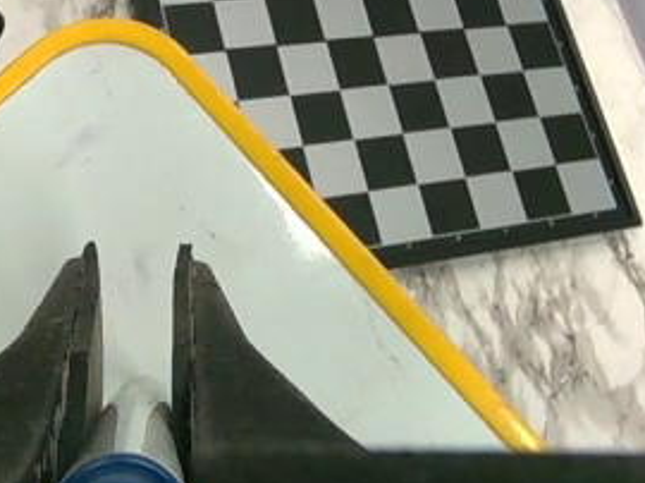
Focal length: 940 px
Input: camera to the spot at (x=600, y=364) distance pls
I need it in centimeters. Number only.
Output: 65.7
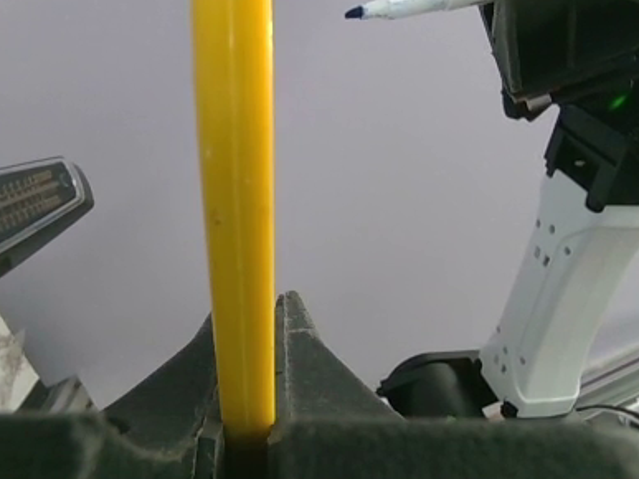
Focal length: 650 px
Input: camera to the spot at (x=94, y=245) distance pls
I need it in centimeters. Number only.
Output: 74.1
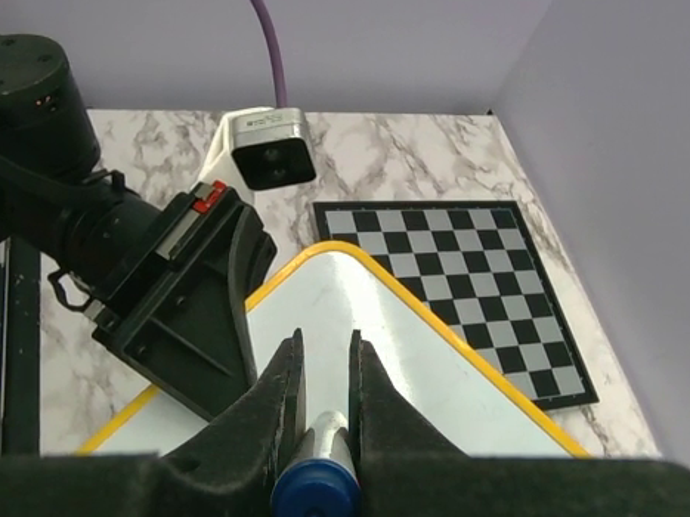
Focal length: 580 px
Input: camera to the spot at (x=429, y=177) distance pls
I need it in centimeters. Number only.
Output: 88.5
